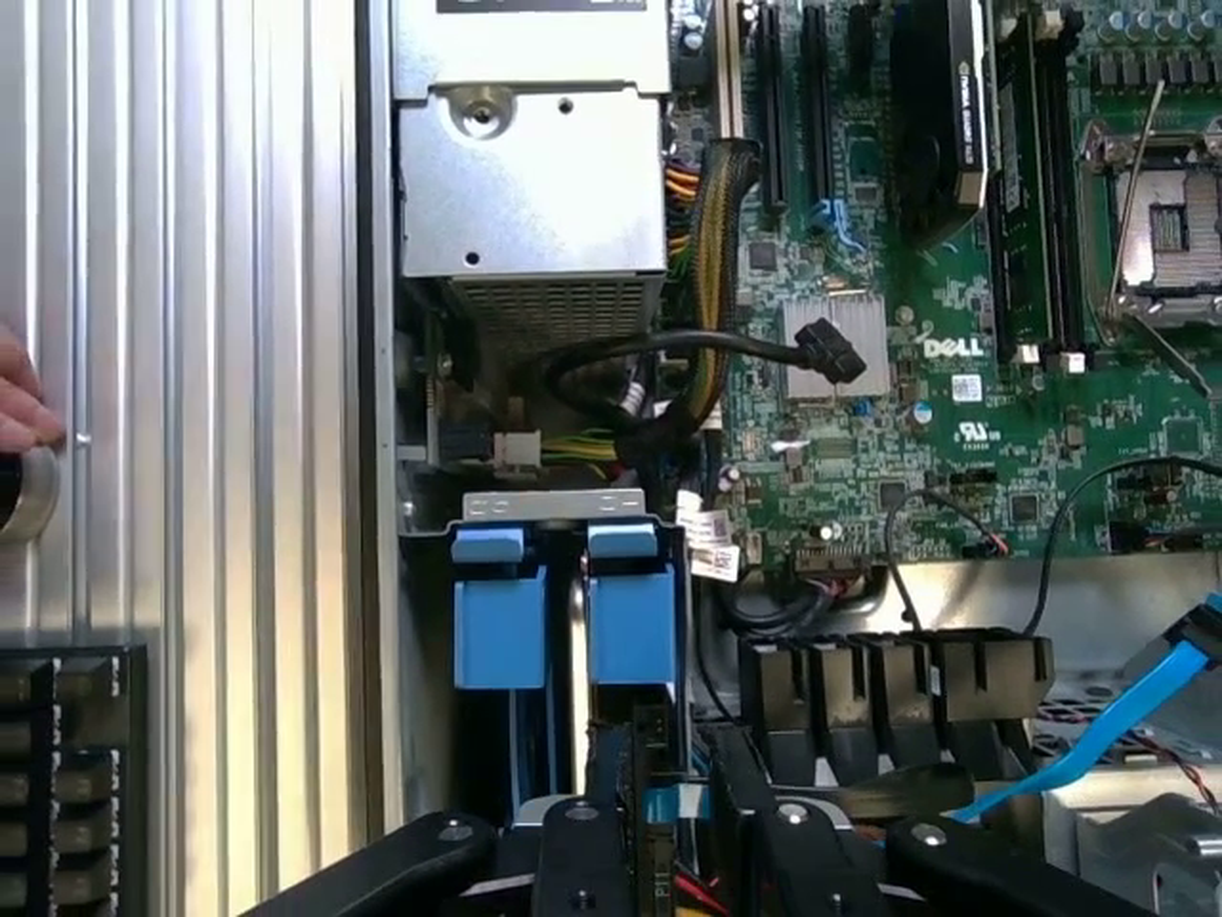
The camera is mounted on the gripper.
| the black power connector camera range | 10.0 in. |
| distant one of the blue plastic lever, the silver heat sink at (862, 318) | The silver heat sink. |
